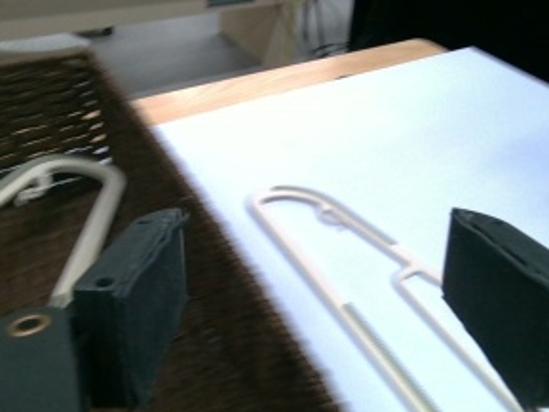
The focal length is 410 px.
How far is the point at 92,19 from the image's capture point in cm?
131.3

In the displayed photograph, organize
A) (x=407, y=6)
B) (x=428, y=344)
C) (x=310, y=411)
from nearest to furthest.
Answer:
1. (x=310, y=411)
2. (x=428, y=344)
3. (x=407, y=6)

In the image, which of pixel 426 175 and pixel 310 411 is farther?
pixel 426 175

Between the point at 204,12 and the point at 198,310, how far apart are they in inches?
57.97

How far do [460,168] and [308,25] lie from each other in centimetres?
169.0

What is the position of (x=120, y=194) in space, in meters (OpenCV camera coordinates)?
(-0.130, -0.010, 0.347)

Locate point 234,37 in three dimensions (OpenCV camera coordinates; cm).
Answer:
(-20.0, -84.5, 207.2)

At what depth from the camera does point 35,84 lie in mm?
298

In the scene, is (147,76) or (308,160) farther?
(147,76)

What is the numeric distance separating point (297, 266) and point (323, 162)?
0.144 meters

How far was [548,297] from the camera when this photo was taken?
0.227 ft

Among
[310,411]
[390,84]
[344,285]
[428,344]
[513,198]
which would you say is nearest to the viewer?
[310,411]

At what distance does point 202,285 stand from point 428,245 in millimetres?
209

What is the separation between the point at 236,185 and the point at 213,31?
2.018m

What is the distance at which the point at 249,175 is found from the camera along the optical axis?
0.403 metres

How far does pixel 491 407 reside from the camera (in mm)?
258

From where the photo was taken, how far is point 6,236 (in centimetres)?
31.2

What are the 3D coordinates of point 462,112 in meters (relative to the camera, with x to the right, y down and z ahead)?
(0.243, -0.120, 0.535)

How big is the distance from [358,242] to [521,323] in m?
0.277

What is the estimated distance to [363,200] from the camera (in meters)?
0.392

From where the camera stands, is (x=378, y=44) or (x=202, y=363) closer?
(x=202, y=363)

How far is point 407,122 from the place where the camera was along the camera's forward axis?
0.504 metres

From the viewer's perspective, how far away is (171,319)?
3.56 inches
